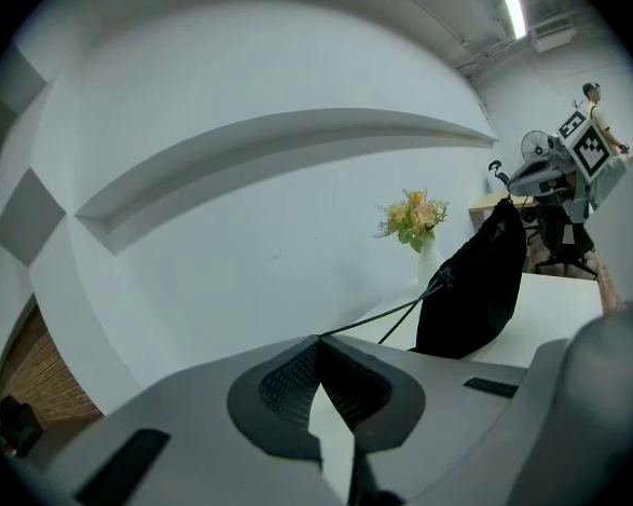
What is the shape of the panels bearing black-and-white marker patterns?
The panels bearing the marker patterns are square.
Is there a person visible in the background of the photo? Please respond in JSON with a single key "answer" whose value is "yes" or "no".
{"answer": "yes"}
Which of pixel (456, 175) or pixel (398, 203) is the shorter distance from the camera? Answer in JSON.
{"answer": "pixel (398, 203)"}
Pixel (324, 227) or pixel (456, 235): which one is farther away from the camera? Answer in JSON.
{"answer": "pixel (456, 235)"}
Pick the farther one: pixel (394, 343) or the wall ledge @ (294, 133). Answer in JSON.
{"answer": "wall ledge @ (294, 133)"}
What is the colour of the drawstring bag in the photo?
The drawstring bag is black.
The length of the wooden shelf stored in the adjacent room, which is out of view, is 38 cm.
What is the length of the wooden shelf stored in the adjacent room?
The wooden shelf stored in the adjacent room is 38 cm long.
